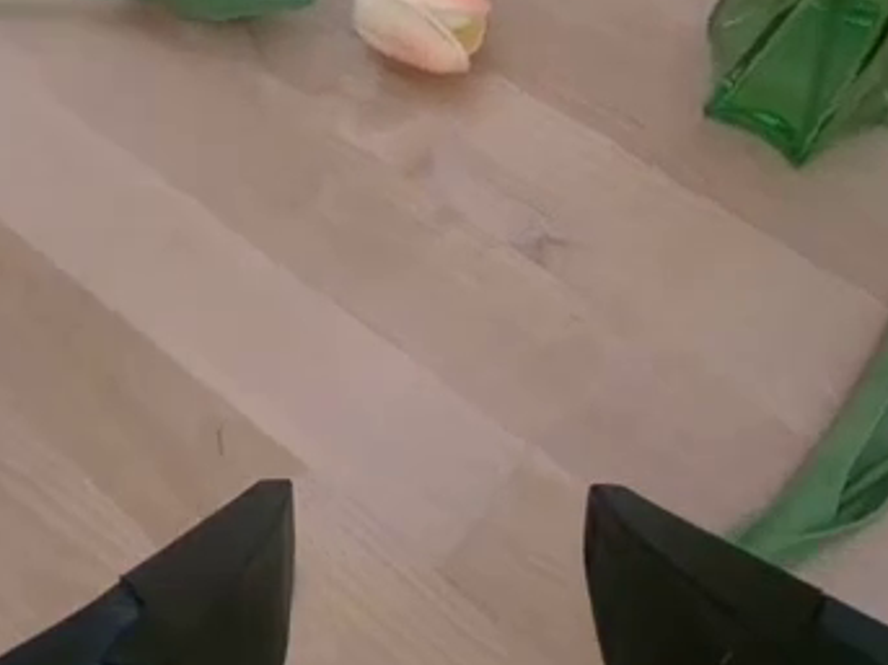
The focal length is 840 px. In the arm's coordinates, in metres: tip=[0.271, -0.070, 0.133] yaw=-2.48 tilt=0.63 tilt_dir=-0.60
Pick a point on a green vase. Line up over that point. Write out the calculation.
Green vase: at (837, 11)
Where the gripper would land: (509, 539)
Error right in the image ≈ 0.091 m
Error up in the image ≈ 0.130 m
Image right, in the arm's axes = (cos(yaw), sin(yaw)) = (cos(-2.48), sin(-2.48)) = (-0.789, -0.614)
Image up, in the arm's axes = (-sin(yaw), cos(yaw)) = (0.614, -0.789)
Move = error right * image right + error up * image up = 0.091 * (-0.789, -0.614) + 0.130 * (0.614, -0.789) = (0.008, -0.158) m
Goal = tip + move = (0.271, -0.070) + (0.008, -0.158) = (0.279, -0.228) m
Length of the move = sqrt(0.008^2 + (-0.158)^2) = 0.158 m
Lined up to begin with (within 0.02 m)? 0.158 >= 0.02, so no
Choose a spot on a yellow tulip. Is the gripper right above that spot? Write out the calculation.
Yellow tulip: at (423, 3)
Where the gripper would land: (509, 539)
Error right in the image ≈ -0.018 m
Error up in the image ≈ 0.161 m
Image right, in the arm's axes = (cos(yaw), sin(yaw)) = (cos(-2.48), sin(-2.48)) = (-0.789, -0.614)
Image up, in the arm's axes = (-sin(yaw), cos(yaw)) = (0.614, -0.789)
Move = error right * image right + error up * image up = -0.018 * (-0.789, -0.614) + 0.161 * (0.614, -0.789) = (0.113, -0.116) m
Goal = tip + move = (0.271, -0.070) + (0.113, -0.116) = (0.384, -0.186) m
Length of the move = sqrt(0.113^2 + (-0.116)^2) = 0.162 m
Lined up (within 0.02 m)? 0.162 >= 0.02, so no
